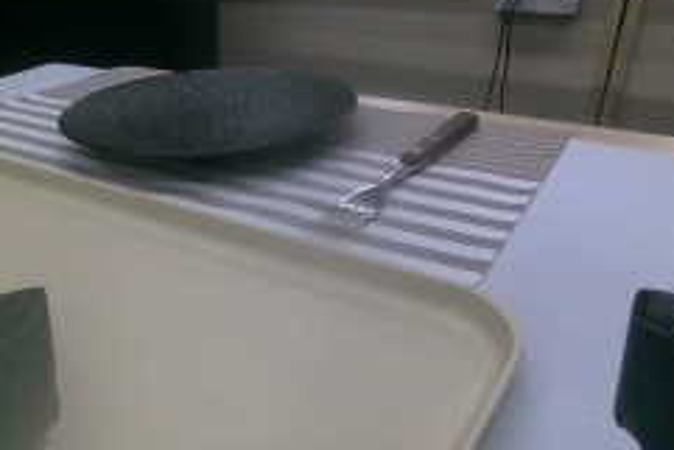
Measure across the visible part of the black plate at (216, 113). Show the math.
Actual size: about 20.1 cm
Edges: (62, 114), (350, 114)
Apparent size = 350 - 62 = 288 px
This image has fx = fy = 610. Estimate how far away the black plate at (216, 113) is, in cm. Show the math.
Depth = focal length * actual size / apparent size = 610 * 20.1 / 288 = 42.6 cm
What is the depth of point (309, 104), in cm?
44.6
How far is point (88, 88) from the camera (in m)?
0.56
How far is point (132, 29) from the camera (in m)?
1.19
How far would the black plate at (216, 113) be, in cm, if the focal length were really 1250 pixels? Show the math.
Depth = focal length * actual size / apparent size = 1250 * 20.1 / 288 = 87.2 cm
